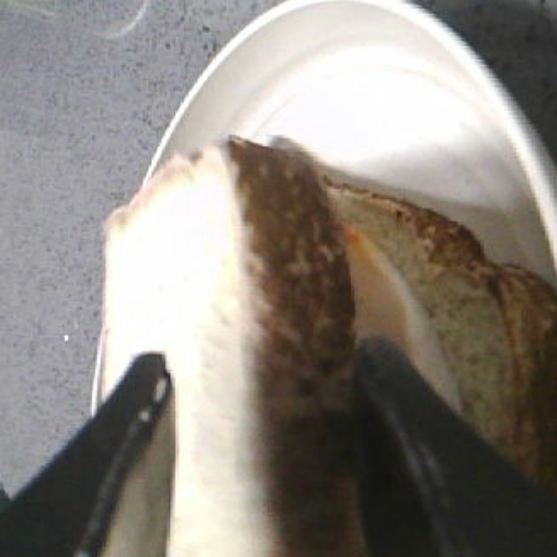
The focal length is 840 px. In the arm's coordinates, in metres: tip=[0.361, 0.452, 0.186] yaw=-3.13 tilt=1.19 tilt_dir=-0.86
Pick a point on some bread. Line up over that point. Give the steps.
Bread: pixel (494, 315)
Where the gripper would land: (275, 411)
Error right in the picture ≈ -0.002 m
Error up in the picture ≈ 0.020 m
Picture right, in the arm's axes = (cos(yaw), sin(yaw)) = (cos(-3.13), sin(-3.13)) = (-1.000, -0.012)
Picture up, in the arm's axes = (-sin(yaw), cos(yaw)) = (0.012, -1.000)
Move = error right × picture right + error up × picture up = -0.002 × (-1.000, -0.012) + 0.020 × (0.012, -1.000) = (0.002, -0.020) m
Goal = tip + move = (0.361, 0.452) + (0.002, -0.020) = (0.363, 0.432) m
Distance to move = √(0.002² + (-0.020)²) = 0.02010 m
Lined up to begin with (within 0.02 m)? 0.02010 ≥ 0.02, so no
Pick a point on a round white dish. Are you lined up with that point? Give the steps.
Round white dish: pixel (355, 74)
Where the gripper would land: (275, 411)
Error right in the picture ≈ -0.044 m (measured in the arm's xy plane; from this camera angle, the point appears right of the landing spot)
Error up in the picture ≈ 0.096 m
Picture right, in the arm's axes = (cos(yaw), sin(yaw)) = (cos(-3.13), sin(-3.13)) = (-1.000, -0.012)
Picture up, in the arm's axes = (-sin(yaw), cos(yaw)) = (0.012, -1.000)
Move = error right × picture right + error up × picture up = -0.044 × (-1.000, -0.012) + 0.096 × (0.012, -1.000) = (0.045, -0.095) m
Goal = tip + move = (0.361, 0.452) + (0.045, -0.095) = (0.406, 0.357) m
Distance to move = √(0.045² + (-0.095)²) = 0.105 m
Lined up (within 0.02 m)? 0.105 ≥ 0.02, so no
